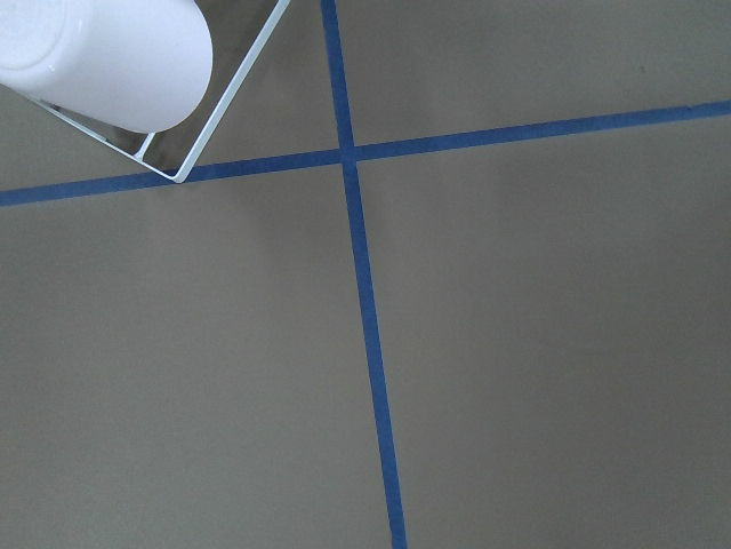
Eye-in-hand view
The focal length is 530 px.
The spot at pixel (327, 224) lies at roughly 0.352 m from the camera.
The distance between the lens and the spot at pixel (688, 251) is 0.359 m.
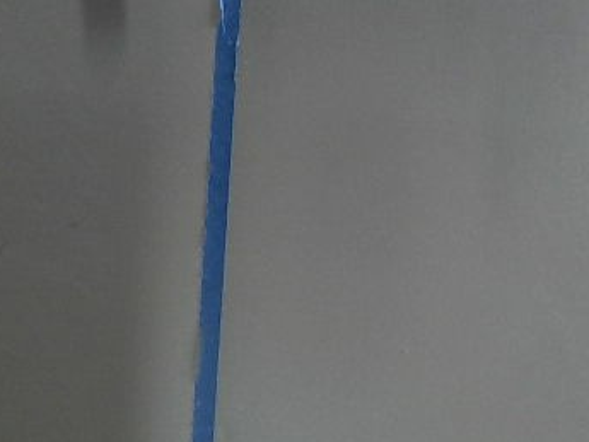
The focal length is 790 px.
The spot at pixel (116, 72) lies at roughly 0.355 m from the camera.
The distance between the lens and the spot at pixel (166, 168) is 0.356 m.
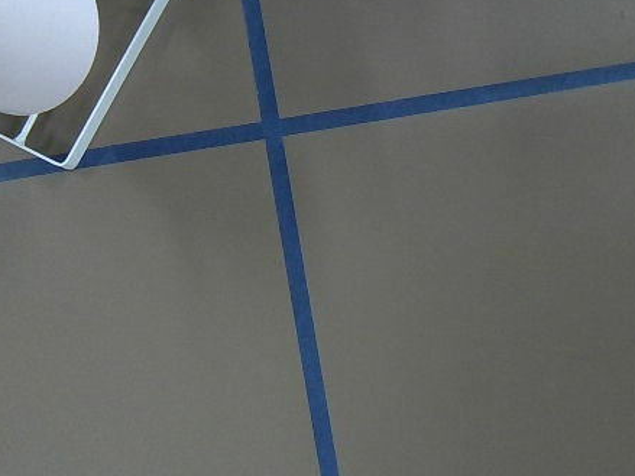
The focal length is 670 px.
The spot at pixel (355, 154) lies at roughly 0.373 m from the camera.
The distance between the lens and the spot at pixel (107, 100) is 0.369 m.
